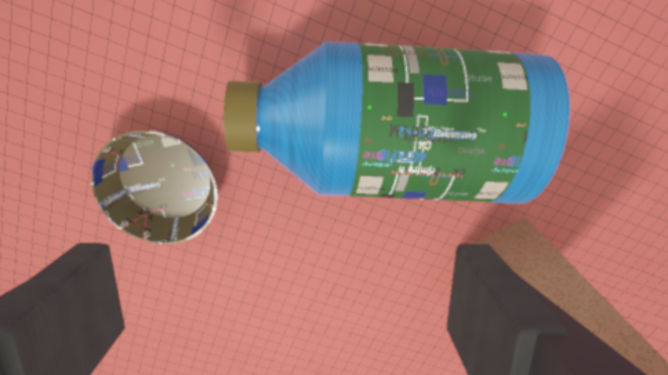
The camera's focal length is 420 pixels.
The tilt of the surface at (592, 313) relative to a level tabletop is 90°.
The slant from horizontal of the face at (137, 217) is 69°.
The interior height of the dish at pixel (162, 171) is 1.7 cm.
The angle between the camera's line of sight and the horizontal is 67°.
